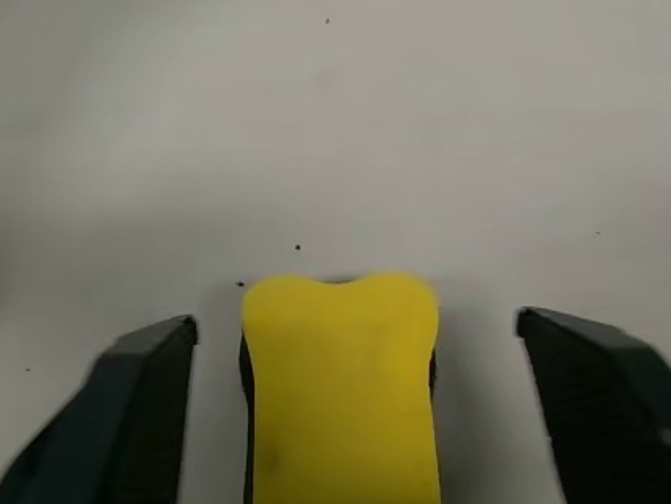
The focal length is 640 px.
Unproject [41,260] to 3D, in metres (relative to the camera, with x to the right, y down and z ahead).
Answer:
(-0.064, 0.002, 0.136)

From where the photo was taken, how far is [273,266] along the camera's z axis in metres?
0.139

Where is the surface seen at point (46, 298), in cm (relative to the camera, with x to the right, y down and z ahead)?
(-6.1, 1.0, 13.1)

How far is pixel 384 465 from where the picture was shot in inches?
4.00

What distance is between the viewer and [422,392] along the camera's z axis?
0.108 meters

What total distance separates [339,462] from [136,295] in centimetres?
5.9

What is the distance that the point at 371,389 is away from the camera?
0.108 metres

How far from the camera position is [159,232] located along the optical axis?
141 mm

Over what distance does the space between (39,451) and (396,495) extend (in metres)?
0.056

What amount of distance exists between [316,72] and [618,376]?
0.374 feet

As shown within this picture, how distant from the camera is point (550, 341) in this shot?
3.79 inches

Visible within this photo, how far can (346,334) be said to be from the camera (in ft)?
0.372

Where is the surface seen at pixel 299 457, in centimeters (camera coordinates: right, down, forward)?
(-0.6, 3.3, 10.1)

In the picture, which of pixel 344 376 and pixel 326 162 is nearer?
pixel 344 376

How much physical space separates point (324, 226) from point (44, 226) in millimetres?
63

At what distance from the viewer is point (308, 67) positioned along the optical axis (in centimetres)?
16.7

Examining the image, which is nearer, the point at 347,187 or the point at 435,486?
the point at 435,486

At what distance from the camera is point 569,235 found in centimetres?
14.5

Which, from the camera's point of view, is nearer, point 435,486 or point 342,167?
point 435,486
